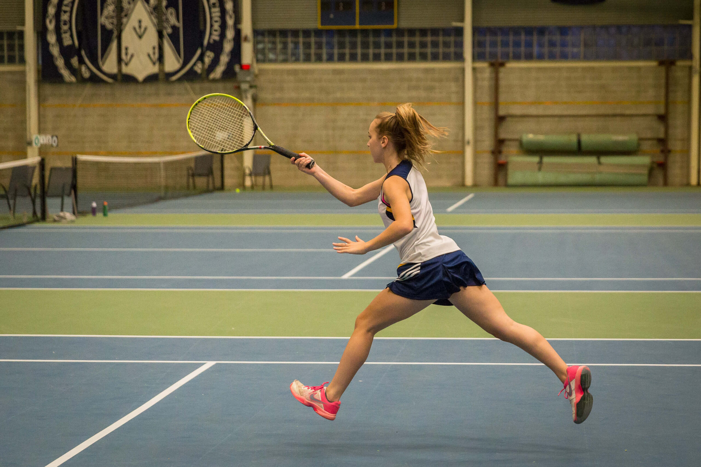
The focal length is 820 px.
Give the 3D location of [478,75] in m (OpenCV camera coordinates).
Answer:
(4.18, -5.16, 26.92)

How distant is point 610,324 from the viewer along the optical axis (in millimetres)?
6496

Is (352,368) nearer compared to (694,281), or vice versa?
(352,368)

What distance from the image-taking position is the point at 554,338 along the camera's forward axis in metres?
5.95

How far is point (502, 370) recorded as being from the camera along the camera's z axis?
5070mm

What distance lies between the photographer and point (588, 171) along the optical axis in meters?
26.7

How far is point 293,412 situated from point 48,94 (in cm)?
2613

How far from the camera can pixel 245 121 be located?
6391 mm

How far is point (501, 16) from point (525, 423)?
24.4 metres

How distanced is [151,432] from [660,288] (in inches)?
231

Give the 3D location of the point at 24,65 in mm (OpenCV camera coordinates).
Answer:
(-11014, -5671, 27891)

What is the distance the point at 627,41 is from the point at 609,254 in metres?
18.0

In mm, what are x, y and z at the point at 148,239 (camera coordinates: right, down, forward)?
(-3144, 92, 12859)

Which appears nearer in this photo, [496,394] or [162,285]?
[496,394]

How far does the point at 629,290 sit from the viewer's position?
806 centimetres

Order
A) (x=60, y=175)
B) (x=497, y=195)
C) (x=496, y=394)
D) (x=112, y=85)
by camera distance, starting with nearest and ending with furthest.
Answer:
(x=496, y=394) < (x=60, y=175) < (x=497, y=195) < (x=112, y=85)

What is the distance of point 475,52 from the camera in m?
27.0

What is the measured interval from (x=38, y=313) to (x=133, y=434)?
3.62m

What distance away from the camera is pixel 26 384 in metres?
4.77

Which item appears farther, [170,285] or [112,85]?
[112,85]

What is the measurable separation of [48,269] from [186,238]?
3.43 metres

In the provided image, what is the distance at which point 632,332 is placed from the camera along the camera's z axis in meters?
6.17

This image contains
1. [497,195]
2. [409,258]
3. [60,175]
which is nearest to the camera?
[409,258]
